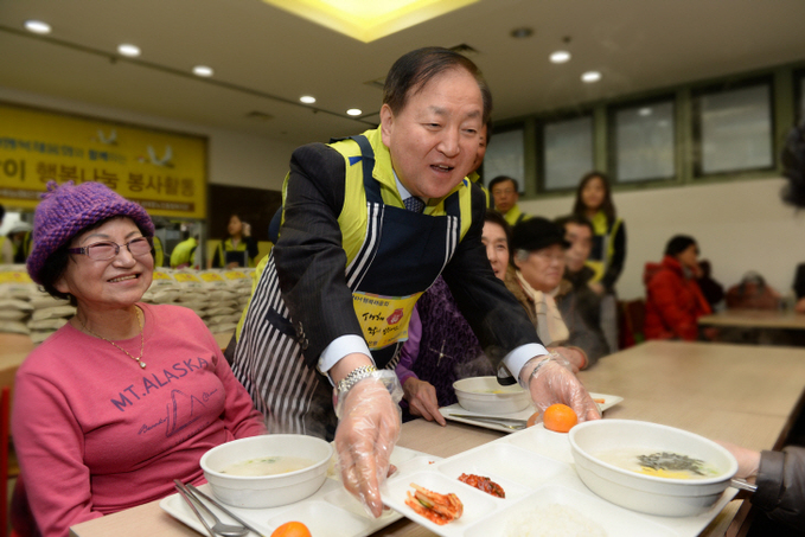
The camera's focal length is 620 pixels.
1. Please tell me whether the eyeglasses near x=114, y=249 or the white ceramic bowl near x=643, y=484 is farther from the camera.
The eyeglasses
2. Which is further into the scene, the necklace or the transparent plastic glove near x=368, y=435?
The necklace
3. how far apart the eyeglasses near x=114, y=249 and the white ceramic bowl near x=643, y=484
791 millimeters
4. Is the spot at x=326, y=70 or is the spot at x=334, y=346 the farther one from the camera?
The spot at x=326, y=70
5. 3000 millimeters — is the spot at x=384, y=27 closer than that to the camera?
Yes
